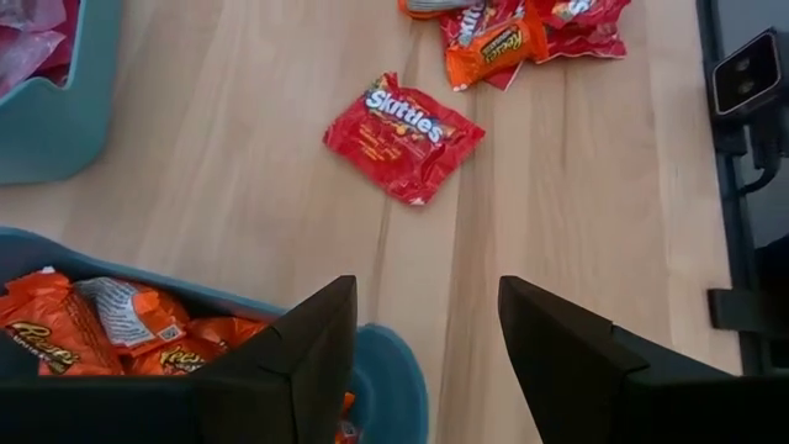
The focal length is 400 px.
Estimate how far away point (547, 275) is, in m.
0.254
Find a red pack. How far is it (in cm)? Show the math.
Position in the image: (403, 137)
Endpoints: (356, 101), (450, 173)
Size in pixels = sqrt((450 - 356)^2 + (173 - 101)^2) = 118 px
Actual size ≈ 8.2 cm
Depth = focal length * actual size / size in pixels = 400 * 8.2 / 118 = 27.8 cm
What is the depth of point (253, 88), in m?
0.278
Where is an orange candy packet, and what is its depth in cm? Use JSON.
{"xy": [53, 326], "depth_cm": 18.1}
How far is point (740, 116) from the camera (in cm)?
28.1
